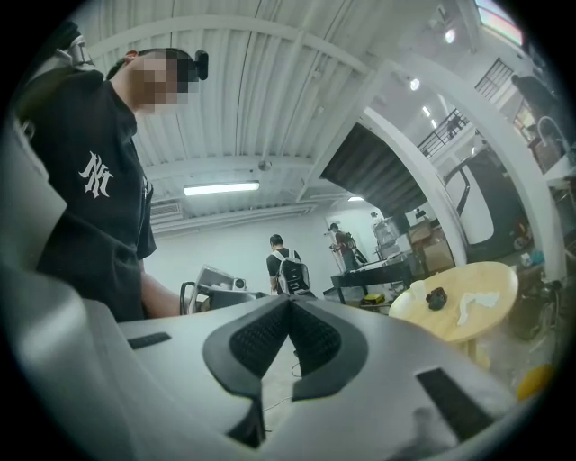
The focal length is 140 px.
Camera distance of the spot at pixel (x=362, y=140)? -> 1.843 metres.
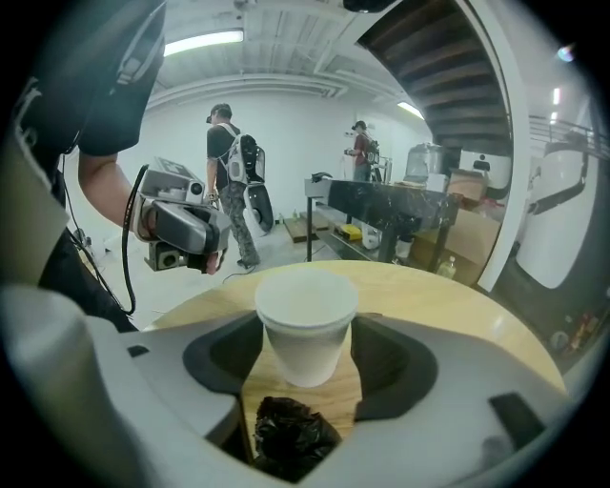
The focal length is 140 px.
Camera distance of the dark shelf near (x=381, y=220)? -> 0.436 metres.
